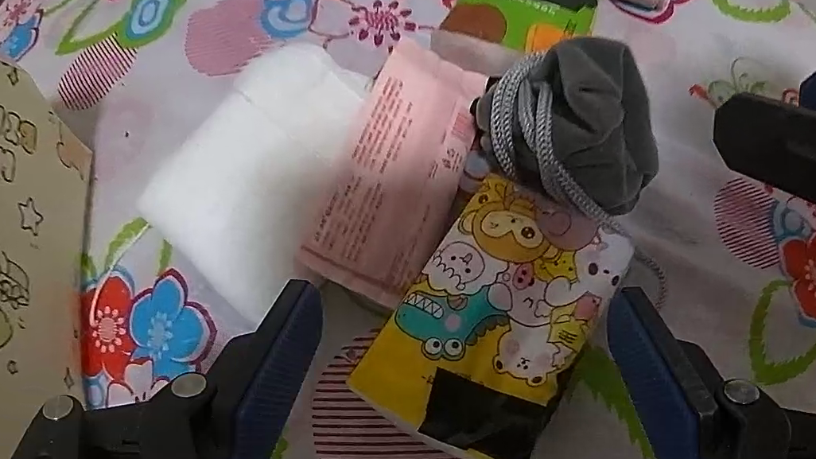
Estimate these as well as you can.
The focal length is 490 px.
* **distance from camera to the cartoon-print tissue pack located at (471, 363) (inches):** 5
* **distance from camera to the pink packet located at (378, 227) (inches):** 6
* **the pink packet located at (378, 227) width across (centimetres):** 4
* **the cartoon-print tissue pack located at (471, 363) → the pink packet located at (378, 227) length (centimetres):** 5
